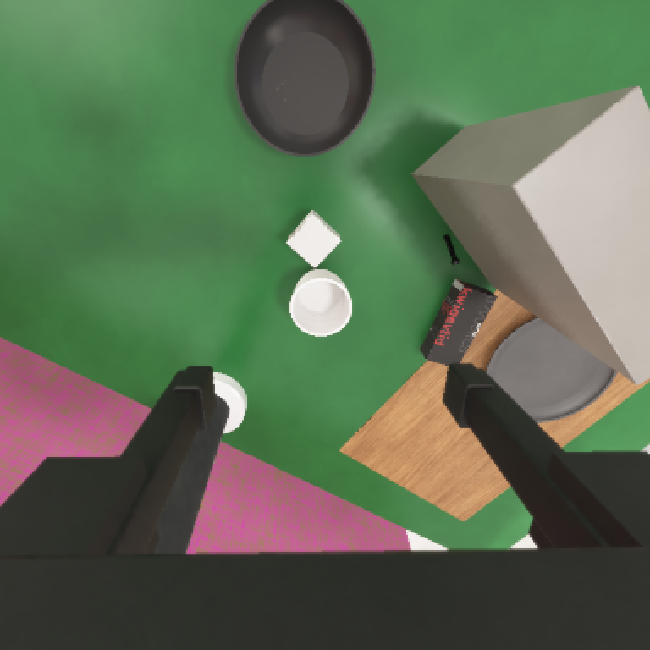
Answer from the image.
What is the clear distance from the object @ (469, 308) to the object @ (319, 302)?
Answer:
Approx. 11.3 centimetres
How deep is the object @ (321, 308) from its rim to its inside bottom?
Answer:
Approx. 5.1 centimetres
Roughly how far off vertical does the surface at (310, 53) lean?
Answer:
Approx. 90 degrees
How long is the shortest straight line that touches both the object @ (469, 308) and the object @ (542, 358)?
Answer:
Approx. 4.2 centimetres
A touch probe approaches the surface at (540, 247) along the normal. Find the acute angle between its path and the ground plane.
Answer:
Approx. 1 degree
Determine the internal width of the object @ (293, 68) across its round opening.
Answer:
Approx. 11.6 centimetres
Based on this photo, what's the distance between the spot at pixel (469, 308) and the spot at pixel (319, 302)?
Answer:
Approx. 17.0 centimetres
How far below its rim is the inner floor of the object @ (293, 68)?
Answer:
Approx. 3.0 centimetres
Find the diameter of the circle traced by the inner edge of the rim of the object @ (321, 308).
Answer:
Approx. 6.0 centimetres
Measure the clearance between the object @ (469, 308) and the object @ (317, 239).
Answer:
Approx. 14.6 centimetres
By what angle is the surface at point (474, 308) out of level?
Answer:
Approx. 0 degrees
